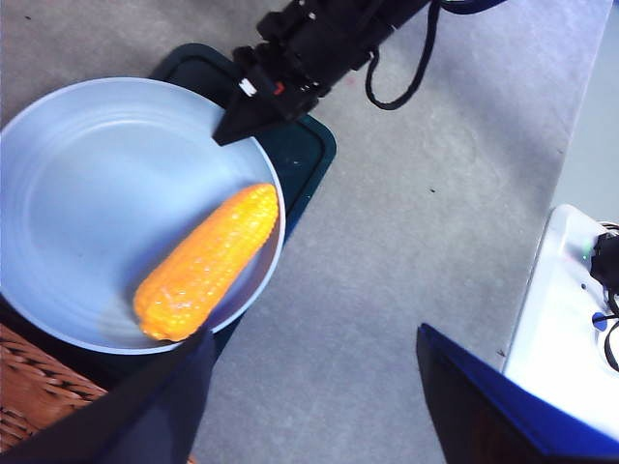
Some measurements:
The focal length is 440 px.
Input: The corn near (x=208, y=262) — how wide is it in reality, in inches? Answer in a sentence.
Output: Edge to edge, the corn near (x=208, y=262) spans 1.8 in.
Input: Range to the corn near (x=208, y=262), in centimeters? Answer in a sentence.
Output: In camera coordinates, the corn near (x=208, y=262) has a depth of 29.9 cm.
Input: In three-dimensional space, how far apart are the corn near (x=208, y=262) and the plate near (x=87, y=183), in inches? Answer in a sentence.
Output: The estimated distance from the plate near (x=87, y=183) to the corn near (x=208, y=262) is 4.5 in.
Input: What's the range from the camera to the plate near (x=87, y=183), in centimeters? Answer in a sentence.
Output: The plate near (x=87, y=183) sits 32.5 cm from the camera.
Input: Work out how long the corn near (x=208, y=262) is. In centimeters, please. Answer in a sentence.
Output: Physically, the corn near (x=208, y=262) is about 13.1 cm in length.
